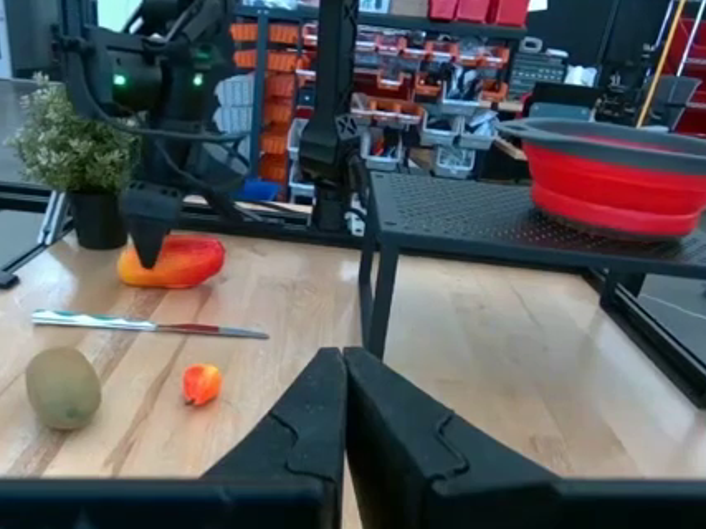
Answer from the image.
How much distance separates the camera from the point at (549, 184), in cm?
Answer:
The depth is 50.6cm.
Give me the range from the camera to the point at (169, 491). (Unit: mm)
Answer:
Maybe 33mm.
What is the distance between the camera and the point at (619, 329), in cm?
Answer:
Its depth is about 65.2cm.
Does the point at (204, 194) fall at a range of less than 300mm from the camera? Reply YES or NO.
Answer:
NO.
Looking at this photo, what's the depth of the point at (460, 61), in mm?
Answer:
2214mm.
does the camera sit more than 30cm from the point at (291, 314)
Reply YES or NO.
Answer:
YES.
